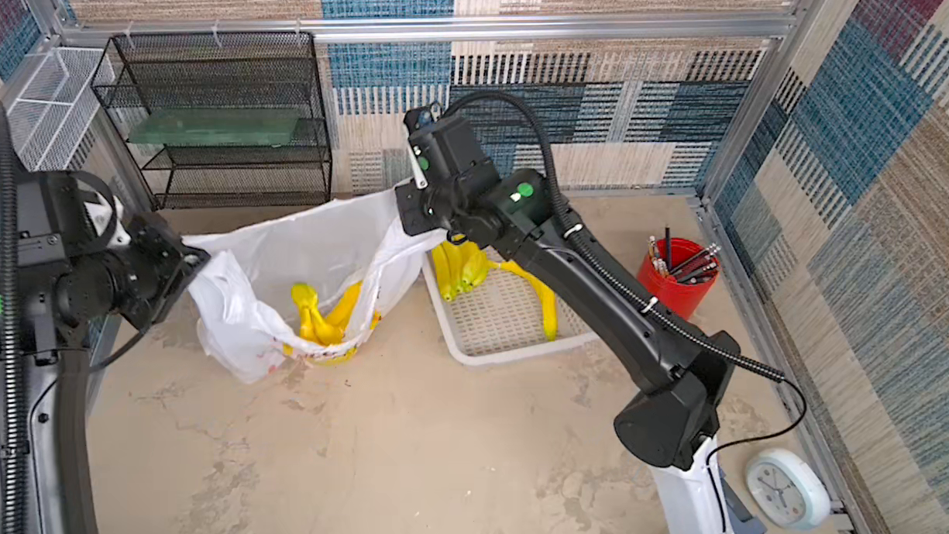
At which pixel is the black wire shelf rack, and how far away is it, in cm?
(245, 111), 110.1 cm
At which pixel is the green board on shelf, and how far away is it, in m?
(159, 126), 1.005 m
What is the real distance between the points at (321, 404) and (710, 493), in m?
0.564
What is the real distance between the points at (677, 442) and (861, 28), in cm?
69.8
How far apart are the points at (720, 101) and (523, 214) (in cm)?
77.5
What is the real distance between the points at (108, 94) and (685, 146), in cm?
106.8
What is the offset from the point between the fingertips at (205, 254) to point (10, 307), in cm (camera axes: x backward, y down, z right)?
26.4, 3.5, -3.9
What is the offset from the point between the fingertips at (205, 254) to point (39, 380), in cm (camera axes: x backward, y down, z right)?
27.2, 8.2, -1.5
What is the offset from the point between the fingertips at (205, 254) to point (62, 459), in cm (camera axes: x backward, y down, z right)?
26.7, 13.5, -0.3
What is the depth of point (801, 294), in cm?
100.1
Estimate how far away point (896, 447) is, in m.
0.813
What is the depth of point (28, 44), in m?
0.907
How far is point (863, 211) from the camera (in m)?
0.857
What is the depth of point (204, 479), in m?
0.871
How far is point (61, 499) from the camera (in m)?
0.380
